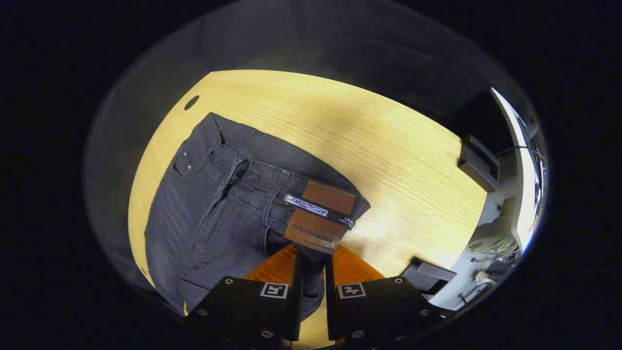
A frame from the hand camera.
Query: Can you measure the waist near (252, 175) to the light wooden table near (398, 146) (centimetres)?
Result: 17.1 centimetres
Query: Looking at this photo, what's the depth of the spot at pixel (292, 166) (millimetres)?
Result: 164 millimetres
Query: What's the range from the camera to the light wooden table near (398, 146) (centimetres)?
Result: 16.1 centimetres
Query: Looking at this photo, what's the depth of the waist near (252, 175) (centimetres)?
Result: 16.0 centimetres
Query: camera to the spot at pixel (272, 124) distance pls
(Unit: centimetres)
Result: 19.3 centimetres
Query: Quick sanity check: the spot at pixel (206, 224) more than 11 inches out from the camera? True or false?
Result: False
